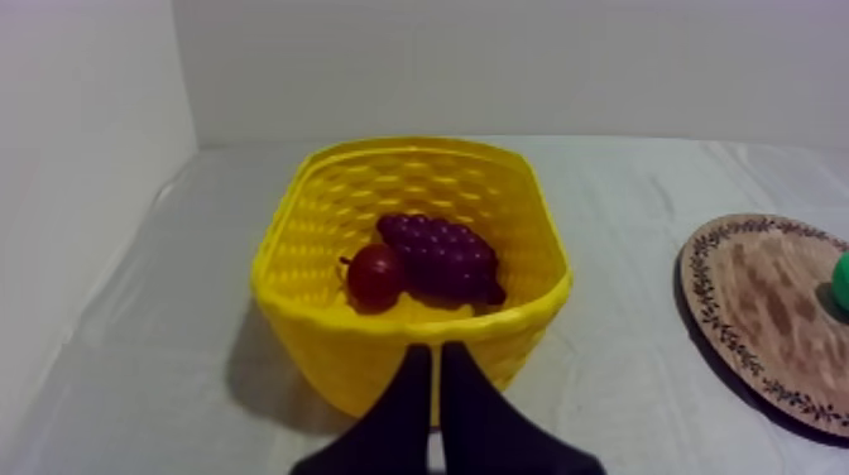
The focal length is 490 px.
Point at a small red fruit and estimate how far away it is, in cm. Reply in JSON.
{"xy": [377, 274], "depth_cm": 38.2}
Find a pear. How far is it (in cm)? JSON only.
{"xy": [842, 284], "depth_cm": 34.9}
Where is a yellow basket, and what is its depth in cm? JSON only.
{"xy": [317, 253], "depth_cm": 39.3}
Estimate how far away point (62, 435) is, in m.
0.29
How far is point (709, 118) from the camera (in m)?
0.67
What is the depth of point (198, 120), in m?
0.70
